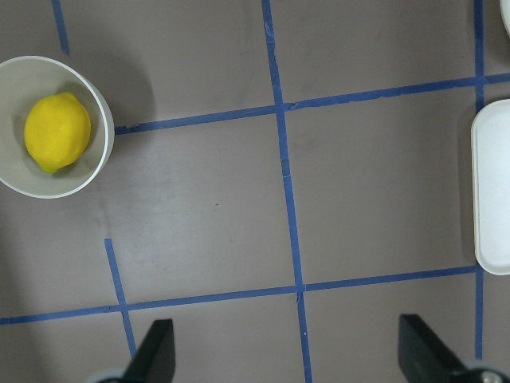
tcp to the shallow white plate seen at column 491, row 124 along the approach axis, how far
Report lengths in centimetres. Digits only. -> 29.6
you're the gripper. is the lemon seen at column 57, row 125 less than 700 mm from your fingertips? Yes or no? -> yes
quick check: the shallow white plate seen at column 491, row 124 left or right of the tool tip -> right
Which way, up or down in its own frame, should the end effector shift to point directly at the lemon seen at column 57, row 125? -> up
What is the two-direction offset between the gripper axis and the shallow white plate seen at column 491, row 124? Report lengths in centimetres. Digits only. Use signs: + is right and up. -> [26.8, 10.6]
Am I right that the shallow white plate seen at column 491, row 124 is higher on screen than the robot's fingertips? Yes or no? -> yes
